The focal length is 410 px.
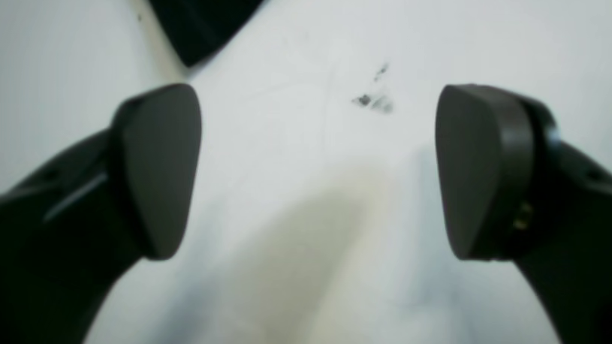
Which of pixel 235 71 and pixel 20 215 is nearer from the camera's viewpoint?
pixel 20 215

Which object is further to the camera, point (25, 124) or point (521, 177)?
point (25, 124)

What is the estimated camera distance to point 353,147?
0.486 ft

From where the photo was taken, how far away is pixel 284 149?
0.532ft

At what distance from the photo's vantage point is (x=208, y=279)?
18.5 cm

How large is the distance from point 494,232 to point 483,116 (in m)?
0.022

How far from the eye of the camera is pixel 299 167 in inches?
6.27

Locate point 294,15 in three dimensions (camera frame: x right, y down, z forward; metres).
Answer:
(-0.004, -0.062, 0.157)

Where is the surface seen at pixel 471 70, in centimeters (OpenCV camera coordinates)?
(5.4, -3.3, 12.7)

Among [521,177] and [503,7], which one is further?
[503,7]

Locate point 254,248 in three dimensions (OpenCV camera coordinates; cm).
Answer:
(-2.1, 3.1, 17.2)

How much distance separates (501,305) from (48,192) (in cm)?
12.4

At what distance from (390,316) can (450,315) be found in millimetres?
21

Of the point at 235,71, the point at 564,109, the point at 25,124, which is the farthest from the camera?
the point at 25,124

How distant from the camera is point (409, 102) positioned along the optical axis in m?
0.138

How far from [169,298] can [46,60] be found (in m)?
0.152

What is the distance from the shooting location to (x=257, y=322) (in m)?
0.174

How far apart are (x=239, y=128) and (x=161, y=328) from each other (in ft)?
0.340

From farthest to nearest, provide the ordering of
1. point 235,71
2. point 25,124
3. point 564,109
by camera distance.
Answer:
point 25,124 → point 235,71 → point 564,109

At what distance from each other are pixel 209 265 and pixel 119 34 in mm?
123

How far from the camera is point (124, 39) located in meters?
0.203

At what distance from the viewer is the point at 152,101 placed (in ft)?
0.280

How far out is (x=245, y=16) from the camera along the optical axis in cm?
16.6
